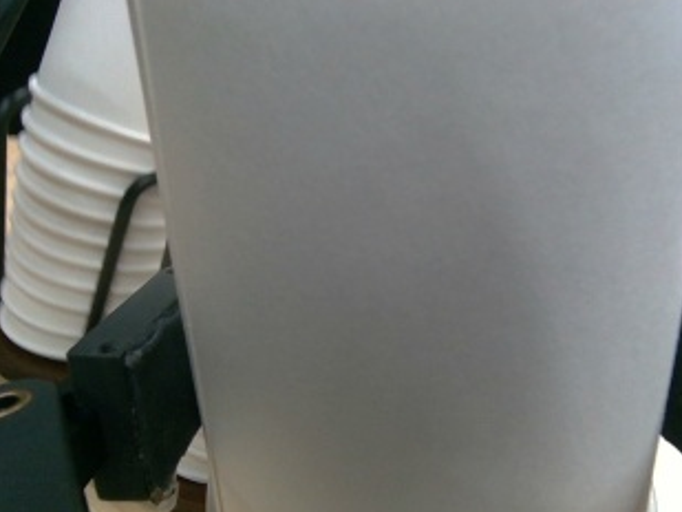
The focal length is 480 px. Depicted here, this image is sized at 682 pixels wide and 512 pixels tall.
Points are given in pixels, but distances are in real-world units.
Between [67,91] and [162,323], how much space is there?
181mm

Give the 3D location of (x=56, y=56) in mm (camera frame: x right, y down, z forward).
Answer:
(-121, -86, 213)

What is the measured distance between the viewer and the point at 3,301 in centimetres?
25.6

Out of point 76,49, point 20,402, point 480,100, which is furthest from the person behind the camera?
point 76,49

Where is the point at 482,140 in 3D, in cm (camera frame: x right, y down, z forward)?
(1.4, -1.1, 4.5)

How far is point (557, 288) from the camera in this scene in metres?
0.050

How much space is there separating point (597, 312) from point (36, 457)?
6.4 cm

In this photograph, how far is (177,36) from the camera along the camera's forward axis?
50 millimetres

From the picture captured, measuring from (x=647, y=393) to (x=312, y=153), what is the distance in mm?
52

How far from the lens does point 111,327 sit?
0.072 metres

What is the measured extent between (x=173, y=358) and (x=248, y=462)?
0.019m

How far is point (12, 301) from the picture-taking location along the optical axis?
25.3 centimetres

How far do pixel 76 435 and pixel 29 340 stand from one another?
0.737 feet

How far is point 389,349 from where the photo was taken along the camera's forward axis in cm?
5.4

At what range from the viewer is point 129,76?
0.675 feet

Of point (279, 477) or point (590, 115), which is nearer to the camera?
point (590, 115)

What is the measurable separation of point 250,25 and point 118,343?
46mm

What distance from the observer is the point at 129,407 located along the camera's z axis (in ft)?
0.220

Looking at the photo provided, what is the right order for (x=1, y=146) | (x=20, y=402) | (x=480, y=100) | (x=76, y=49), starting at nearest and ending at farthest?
(x=480, y=100) → (x=20, y=402) → (x=76, y=49) → (x=1, y=146)

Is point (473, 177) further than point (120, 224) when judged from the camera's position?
No

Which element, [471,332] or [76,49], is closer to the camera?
[471,332]

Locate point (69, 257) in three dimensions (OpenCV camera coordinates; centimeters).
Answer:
(-12.5, 0.0, 23.2)

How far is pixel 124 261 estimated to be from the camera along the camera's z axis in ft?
0.762
